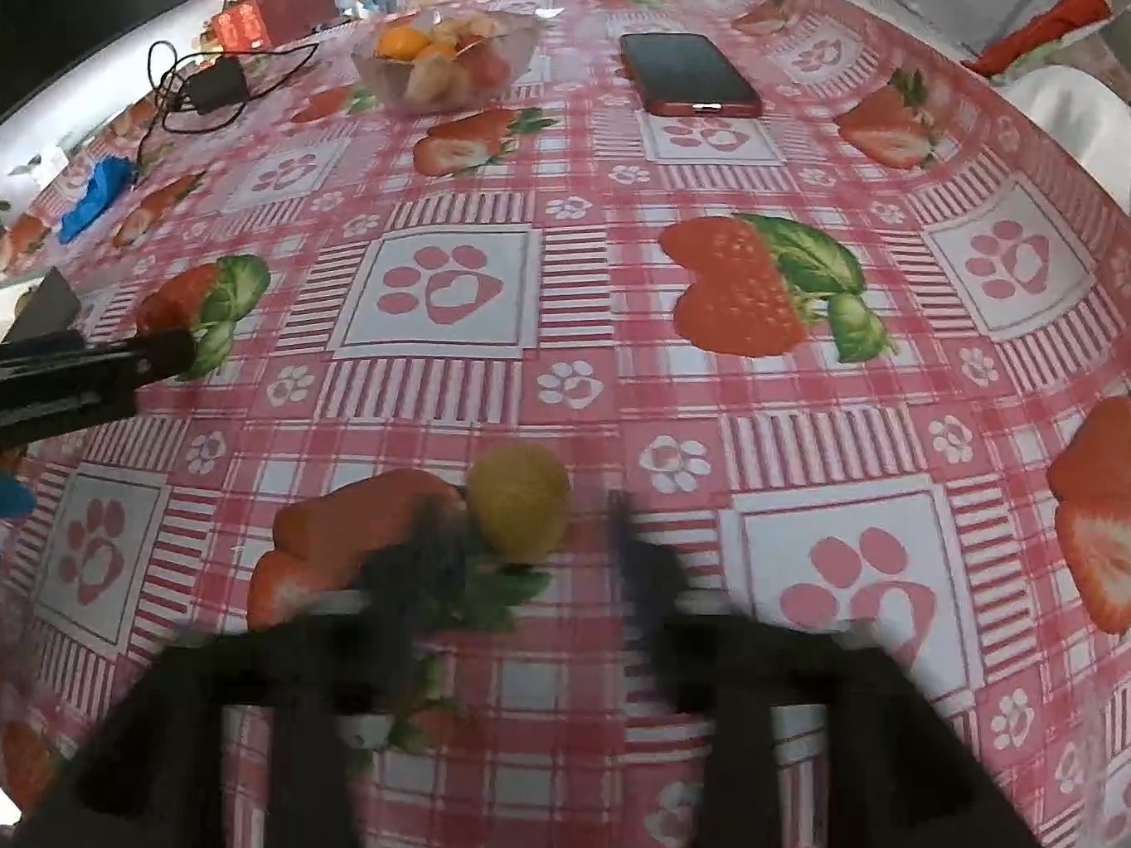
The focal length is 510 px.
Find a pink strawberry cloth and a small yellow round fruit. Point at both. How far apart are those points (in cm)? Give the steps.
Pink strawberry cloth: at (428, 321), depth: about 18.0 cm
Small yellow round fruit: at (516, 482), depth: about 11.3 cm
Offset in the image plane: about 5.4 cm
Depth offset = 18.0 - 11.3 = 6.7 cm
Distance = sqrt(offset in the image plane^2 + depth offset^2) = sqrt(5.4^2 + 6.7^2) = 8.6 cm
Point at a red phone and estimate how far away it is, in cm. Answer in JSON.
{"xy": [681, 74], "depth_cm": 28.5}
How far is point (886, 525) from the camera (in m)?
0.11
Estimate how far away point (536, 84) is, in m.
0.31
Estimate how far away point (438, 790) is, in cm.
8.8
